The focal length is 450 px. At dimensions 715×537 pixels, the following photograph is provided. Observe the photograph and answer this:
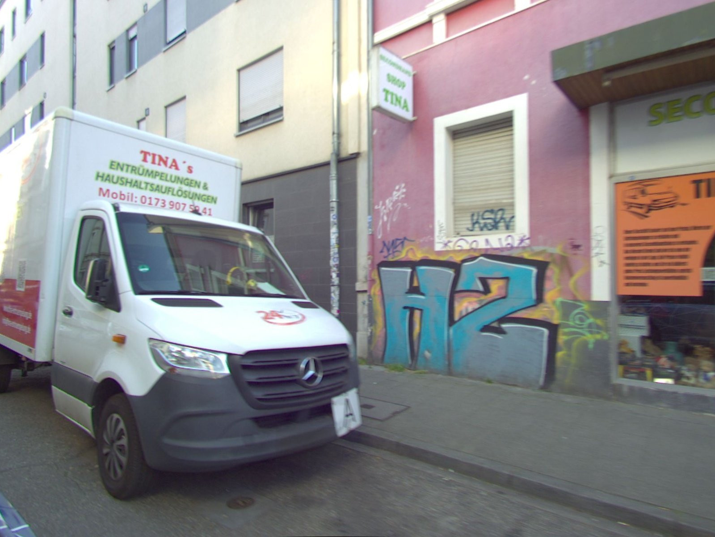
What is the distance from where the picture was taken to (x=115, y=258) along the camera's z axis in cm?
334

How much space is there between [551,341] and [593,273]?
0.88 meters

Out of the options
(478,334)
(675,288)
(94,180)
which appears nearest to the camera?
(94,180)

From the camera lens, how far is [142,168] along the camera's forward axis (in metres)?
4.68

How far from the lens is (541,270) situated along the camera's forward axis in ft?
17.8

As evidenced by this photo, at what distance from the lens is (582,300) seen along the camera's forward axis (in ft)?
16.8

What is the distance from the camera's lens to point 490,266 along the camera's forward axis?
5812 mm

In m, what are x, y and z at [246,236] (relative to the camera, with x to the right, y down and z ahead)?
(-1.14, -0.32, 4.50)

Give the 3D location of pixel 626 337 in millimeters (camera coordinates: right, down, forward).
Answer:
(2903, 722, 4970)

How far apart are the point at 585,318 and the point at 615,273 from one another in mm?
564

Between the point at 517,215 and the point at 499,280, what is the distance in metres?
0.87

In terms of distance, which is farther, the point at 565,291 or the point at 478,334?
the point at 478,334

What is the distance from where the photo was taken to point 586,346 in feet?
16.7

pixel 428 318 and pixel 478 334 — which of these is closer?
pixel 478 334

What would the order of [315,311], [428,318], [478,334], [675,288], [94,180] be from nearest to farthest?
[315,311], [94,180], [675,288], [478,334], [428,318]

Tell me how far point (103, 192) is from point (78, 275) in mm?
931

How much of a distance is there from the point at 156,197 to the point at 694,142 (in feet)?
18.2

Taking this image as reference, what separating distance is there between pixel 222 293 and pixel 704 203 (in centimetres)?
468

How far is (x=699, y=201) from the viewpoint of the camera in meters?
4.53

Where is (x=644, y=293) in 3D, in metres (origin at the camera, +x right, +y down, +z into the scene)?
(3.00, 0.25, 4.81)

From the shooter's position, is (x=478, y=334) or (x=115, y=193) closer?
(x=115, y=193)

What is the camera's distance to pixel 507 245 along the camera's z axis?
566 cm

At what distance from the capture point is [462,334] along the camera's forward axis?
603cm
